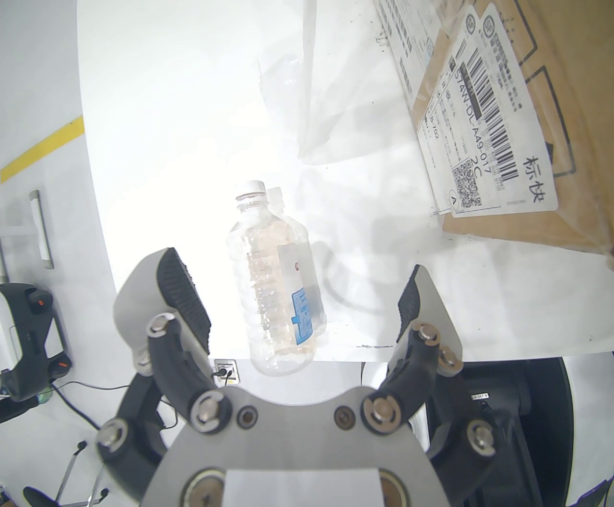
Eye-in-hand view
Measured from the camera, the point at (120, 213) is 11.1 inches away.
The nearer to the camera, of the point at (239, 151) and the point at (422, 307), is the point at (422, 307).
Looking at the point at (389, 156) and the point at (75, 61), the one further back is the point at (75, 61).
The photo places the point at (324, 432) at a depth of 2.2 inches.
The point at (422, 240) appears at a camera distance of 7.8 inches.
